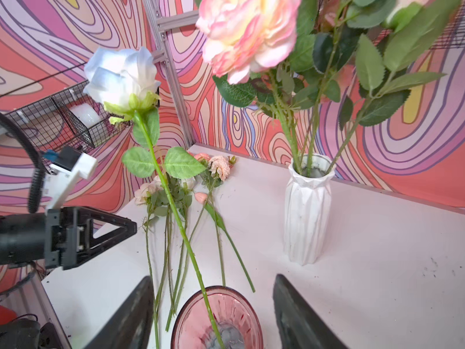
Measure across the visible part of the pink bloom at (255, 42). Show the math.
Real span ≈ 6.3 cm
Edge pixels: (206, 42), (295, 42)
Apparent span = 295 − 206 = 89 px
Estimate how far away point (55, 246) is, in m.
0.235
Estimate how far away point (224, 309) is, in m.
0.245
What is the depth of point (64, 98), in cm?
54.0
